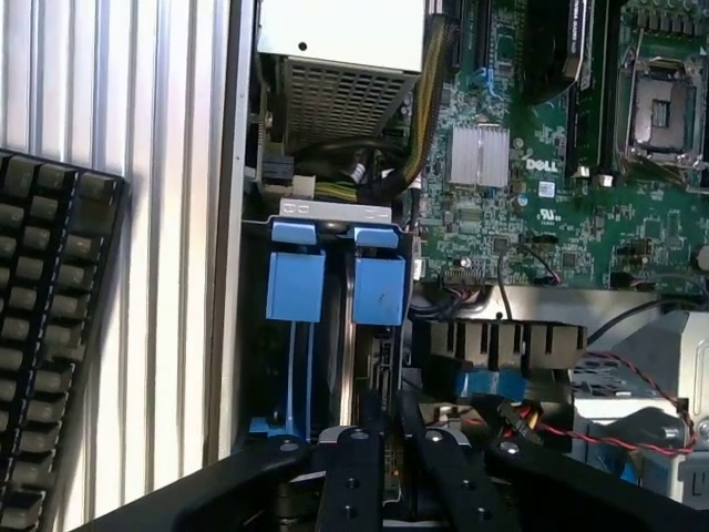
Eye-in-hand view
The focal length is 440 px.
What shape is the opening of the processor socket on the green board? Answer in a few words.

Roughly square

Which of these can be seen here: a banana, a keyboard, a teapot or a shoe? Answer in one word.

Keyboard

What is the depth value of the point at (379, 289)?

about 17.6 centimeters

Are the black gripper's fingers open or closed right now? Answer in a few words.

Nearly closed, small gap

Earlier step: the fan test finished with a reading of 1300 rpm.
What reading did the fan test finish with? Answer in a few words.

1300 rpm

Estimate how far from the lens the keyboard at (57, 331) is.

about 27.2 centimeters

